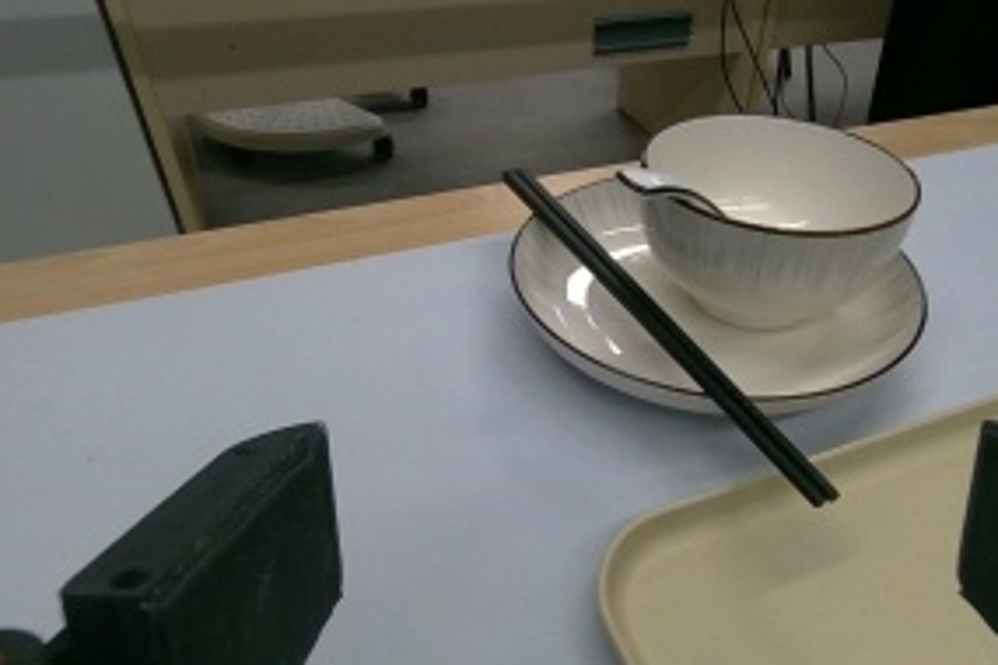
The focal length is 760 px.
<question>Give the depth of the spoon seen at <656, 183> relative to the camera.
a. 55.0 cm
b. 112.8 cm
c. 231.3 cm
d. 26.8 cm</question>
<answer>d</answer>
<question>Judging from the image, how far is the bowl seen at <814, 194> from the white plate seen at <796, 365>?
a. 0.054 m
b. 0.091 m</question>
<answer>b</answer>
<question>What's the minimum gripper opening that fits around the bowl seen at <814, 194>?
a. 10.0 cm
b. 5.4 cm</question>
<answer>a</answer>
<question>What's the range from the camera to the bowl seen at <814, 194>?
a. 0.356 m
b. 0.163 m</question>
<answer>a</answer>
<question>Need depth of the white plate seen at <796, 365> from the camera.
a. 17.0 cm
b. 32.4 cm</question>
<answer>b</answer>
